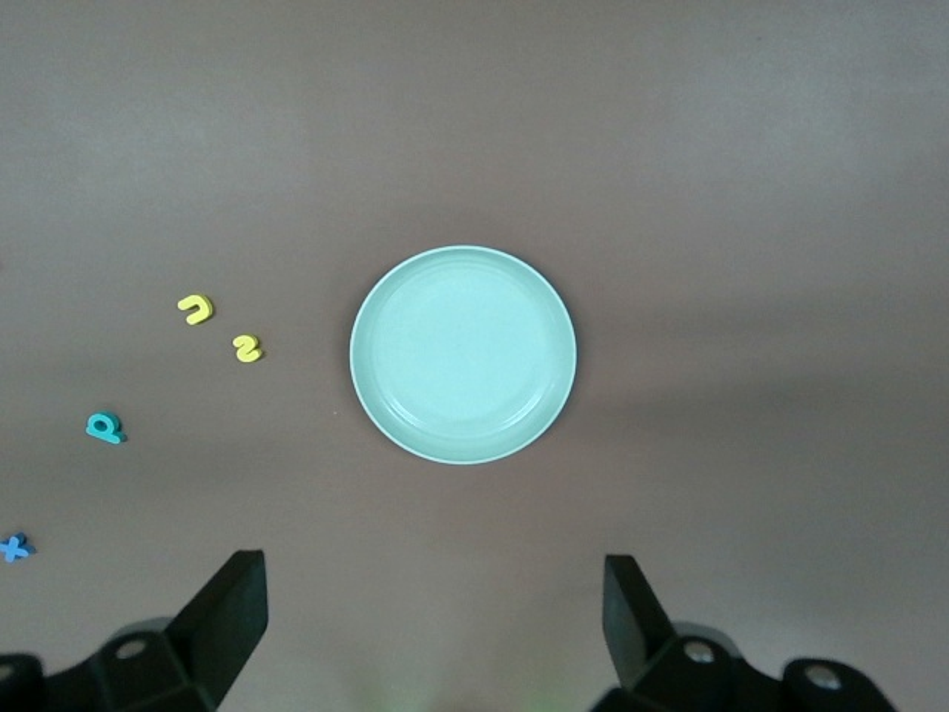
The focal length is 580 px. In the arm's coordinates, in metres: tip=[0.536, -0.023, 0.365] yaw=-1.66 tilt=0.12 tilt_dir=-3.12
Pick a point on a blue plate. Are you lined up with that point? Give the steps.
Blue plate: at (463, 344)
Where the gripper would land: (456, 332)
Error right in the image ≈ 0.006 m
Error up in the image ≈ -0.012 m
Image right, in the arm's axes = (cos(yaw), sin(yaw)) = (cos(-1.66), sin(-1.66)) = (-0.089, -0.996)
Image up, in the arm's axes = (-sin(yaw), cos(yaw)) = (0.996, -0.089)
Move = error right × image right + error up × image up = 0.006 × (-0.089, -0.996) + (-0.012) × (0.996, -0.089) = (-0.012, -0.005) m
New position = tip + move = (0.536, -0.023) + (-0.012, -0.005) = (0.524, -0.028) m
Length of the move = √((-0.012)² + (-0.005)²) = 0.013 m
Lined up (within 0.02 m)? 0.013 < 0.02, so yes
